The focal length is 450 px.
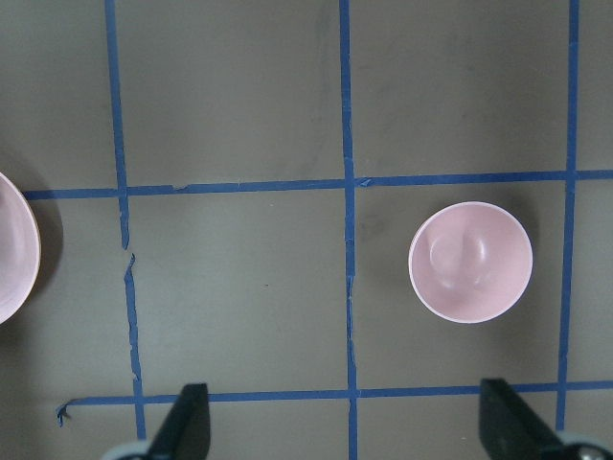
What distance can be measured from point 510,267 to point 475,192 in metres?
0.086

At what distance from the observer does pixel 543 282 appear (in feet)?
1.580

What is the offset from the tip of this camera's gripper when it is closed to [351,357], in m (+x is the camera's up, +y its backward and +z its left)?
(-0.082, -0.332, -0.037)

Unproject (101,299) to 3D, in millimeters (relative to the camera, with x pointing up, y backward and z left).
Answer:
(-74, -486, 226)

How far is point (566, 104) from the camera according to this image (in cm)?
45.8

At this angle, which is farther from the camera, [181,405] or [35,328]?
[35,328]

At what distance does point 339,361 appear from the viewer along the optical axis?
493 millimetres

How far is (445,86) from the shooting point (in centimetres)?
45.7

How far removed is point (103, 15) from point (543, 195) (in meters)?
0.492

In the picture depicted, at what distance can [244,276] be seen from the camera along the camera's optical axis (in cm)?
48.2

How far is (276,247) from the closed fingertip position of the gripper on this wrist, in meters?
0.323

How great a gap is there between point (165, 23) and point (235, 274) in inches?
10.56

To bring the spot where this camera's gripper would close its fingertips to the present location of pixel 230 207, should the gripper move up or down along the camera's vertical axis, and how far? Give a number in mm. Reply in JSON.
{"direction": "up", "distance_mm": 83}

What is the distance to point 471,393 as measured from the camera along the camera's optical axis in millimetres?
497

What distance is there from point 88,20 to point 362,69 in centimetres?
28.4

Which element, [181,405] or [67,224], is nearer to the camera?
[181,405]

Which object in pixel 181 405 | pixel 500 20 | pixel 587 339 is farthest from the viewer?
pixel 587 339

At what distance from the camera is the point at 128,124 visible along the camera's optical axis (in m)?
0.463

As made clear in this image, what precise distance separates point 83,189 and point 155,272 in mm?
116

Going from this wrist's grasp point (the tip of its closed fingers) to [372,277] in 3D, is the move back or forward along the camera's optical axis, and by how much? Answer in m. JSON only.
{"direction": "forward", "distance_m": 0.322}

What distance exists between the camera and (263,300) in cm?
48.5

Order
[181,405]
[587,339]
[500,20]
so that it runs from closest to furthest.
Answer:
[181,405]
[500,20]
[587,339]

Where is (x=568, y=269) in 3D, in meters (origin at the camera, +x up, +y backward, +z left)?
(-0.041, -0.479, -0.282)

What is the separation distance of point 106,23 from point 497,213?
43.3 cm

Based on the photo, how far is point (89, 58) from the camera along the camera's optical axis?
456mm

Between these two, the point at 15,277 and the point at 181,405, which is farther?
the point at 15,277

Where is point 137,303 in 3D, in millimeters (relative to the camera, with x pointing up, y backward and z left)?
(-78, -486, 186)
